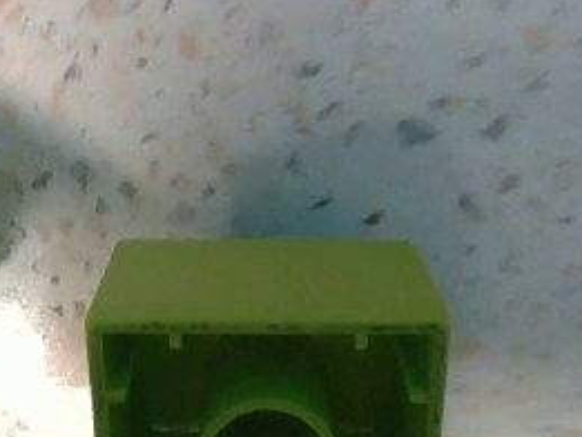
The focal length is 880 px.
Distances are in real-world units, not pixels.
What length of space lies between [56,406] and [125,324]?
0.044 m

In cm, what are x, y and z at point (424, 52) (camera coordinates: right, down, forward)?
(1.6, -2.0, 10.3)

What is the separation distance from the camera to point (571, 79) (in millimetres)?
105

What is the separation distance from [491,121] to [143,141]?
0.042 meters

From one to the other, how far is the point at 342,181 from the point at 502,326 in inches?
1.13

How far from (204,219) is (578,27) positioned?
0.050 meters

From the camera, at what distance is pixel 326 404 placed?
0.271 feet

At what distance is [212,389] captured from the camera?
3.31 inches

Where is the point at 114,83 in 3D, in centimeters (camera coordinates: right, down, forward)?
(-2.1, -1.6, 10.2)

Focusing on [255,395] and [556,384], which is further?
[556,384]

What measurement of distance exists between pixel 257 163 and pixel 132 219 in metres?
0.017

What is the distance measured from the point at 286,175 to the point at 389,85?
0.054 ft

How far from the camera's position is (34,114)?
10.3cm

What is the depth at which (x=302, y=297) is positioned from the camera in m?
0.082

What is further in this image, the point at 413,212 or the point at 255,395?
the point at 413,212

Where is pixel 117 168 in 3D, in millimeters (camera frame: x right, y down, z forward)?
(-21, -6, 105)

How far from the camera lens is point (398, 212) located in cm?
10.9

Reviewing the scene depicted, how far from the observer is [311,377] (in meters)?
0.083

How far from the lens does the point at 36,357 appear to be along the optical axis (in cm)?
11.3

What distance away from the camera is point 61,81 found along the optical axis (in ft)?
0.334
